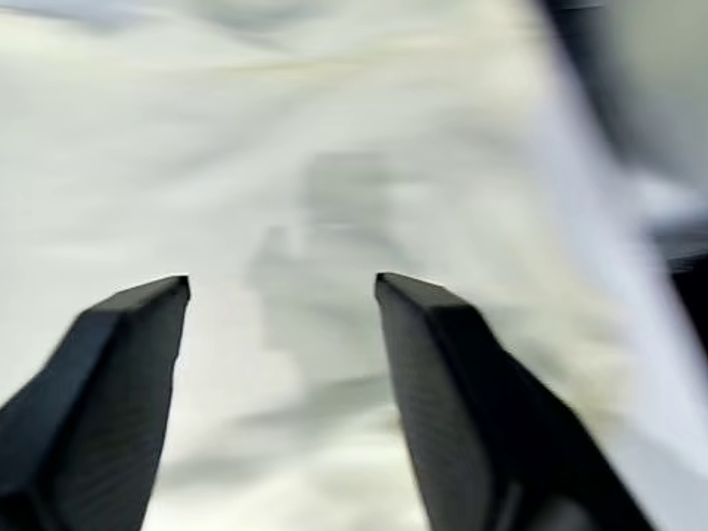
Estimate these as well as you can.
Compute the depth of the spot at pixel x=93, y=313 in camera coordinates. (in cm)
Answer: 6.9 centimetres
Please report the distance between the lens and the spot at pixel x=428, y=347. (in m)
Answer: 0.071 metres
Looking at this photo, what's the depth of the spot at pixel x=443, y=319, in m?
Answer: 0.072 metres
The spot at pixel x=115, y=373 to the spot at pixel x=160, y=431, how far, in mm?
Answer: 23 millimetres
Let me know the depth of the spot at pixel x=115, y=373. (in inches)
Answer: 2.4 inches
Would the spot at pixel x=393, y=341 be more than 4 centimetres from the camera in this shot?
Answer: yes
